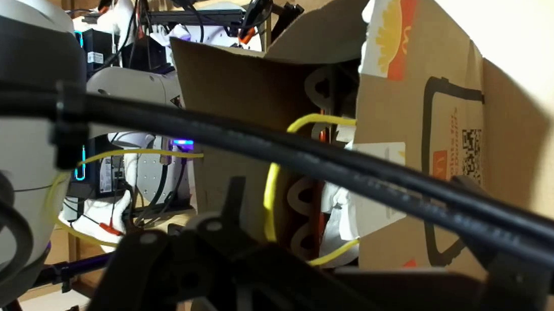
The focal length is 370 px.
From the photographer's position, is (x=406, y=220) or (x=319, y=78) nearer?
(x=406, y=220)

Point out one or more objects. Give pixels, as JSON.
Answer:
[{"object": "yellow handle", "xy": [269, 200]}]

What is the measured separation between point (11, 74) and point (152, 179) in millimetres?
494

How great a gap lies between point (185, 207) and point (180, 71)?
586mm

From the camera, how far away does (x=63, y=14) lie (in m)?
0.557

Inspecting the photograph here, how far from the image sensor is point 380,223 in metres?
0.258

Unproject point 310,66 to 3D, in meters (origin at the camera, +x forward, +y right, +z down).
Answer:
(0.438, 0.039, -0.106)

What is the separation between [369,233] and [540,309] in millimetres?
175

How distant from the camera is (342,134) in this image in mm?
450

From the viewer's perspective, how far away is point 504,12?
1.654 feet

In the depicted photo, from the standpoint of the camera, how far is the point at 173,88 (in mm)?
673

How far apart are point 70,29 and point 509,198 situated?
68.3 cm

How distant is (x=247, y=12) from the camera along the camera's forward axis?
0.716 meters

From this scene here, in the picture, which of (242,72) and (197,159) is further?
(242,72)

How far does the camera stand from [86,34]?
0.970m

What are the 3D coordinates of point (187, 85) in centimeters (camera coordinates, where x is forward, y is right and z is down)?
(32.3, -7.8, -6.1)

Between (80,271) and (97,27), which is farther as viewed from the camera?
(97,27)

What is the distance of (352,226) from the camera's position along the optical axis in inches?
9.17
